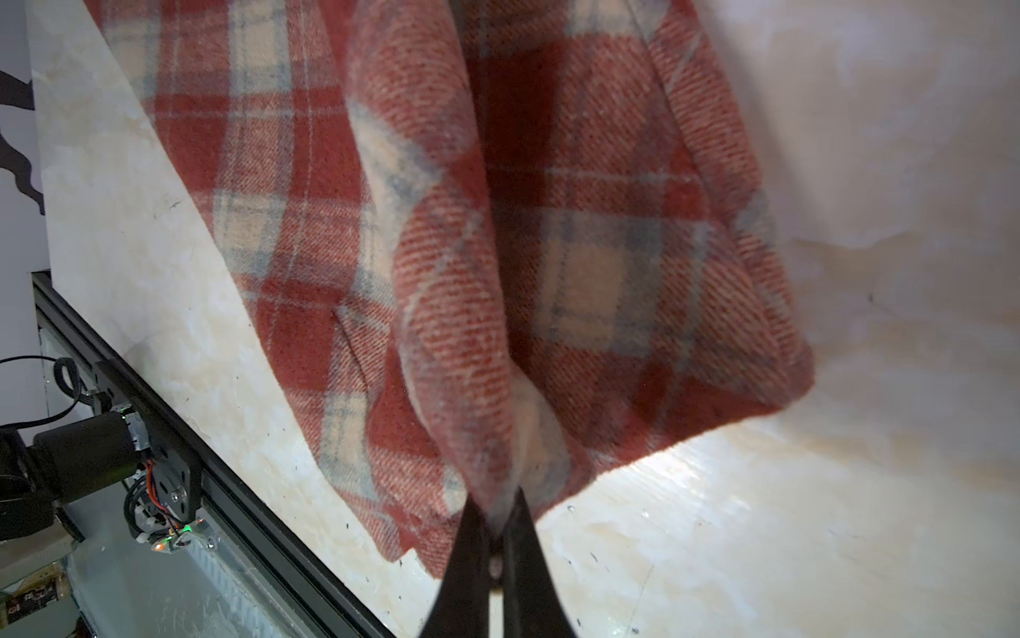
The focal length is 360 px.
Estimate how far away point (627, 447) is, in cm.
12.5
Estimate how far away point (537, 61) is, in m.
0.117
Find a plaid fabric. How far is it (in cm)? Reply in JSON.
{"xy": [600, 269], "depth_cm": 12.3}
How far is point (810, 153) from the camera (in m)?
0.108
